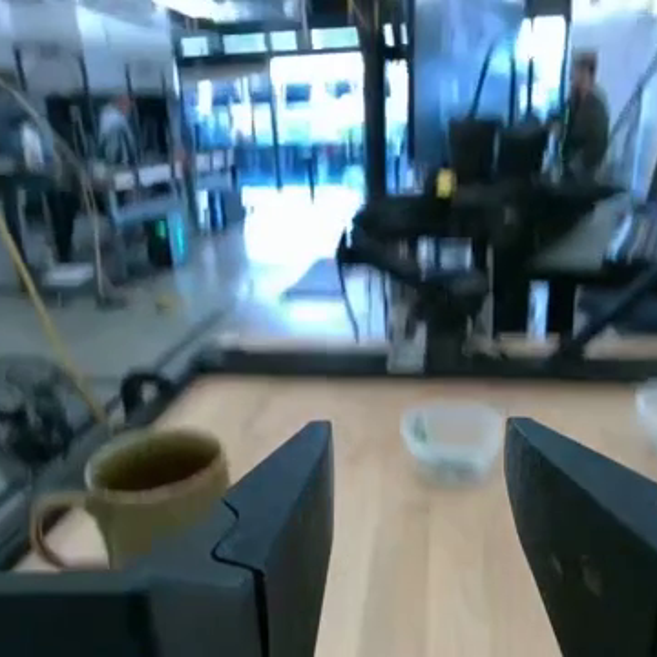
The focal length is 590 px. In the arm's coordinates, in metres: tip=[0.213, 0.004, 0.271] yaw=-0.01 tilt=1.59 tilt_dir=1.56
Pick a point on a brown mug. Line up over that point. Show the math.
Brown mug: at (156, 473)
Spot straight below the gripper: below the image
Error right in the image ≈ -0.187 m
Error up in the image ≈ 0.330 m
Image right, in the arm's axes = (cos(yaw), sin(yaw)) = (cos(-0.01), sin(-0.01)) = (1.000, -0.010)
Image up, in the arm's axes = (-sin(yaw), cos(yaw)) = (0.010, 1.000)
Move = error right * image right + error up * image up = -0.187 * (1.000, -0.010) + 0.330 * (0.010, 1.000) = (-0.184, 0.332) m
Target = tip + move = (0.213, 0.004) + (-0.184, 0.332) = (0.029, 0.336) m
Length of the move = sqrt((-0.184)^2 + 0.332^2) = 0.380 m
Lined up already (within 0.02 m)? 0.380 >= 0.02, so no
